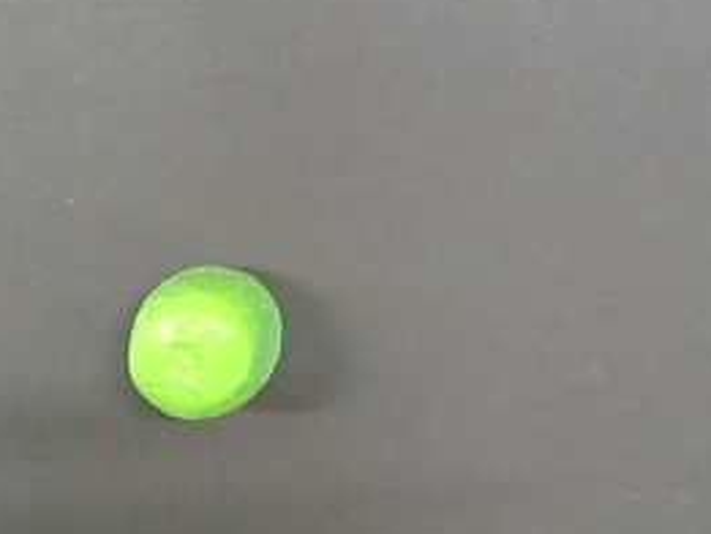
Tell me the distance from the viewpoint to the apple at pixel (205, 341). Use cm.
49.9 centimetres
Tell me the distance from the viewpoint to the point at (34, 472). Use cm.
58.1 centimetres
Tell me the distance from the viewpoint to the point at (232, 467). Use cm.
57.5 centimetres
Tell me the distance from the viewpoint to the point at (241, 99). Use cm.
54.3 centimetres
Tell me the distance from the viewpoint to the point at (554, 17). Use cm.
52.8 centimetres
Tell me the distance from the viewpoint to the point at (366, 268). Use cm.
55.3 centimetres
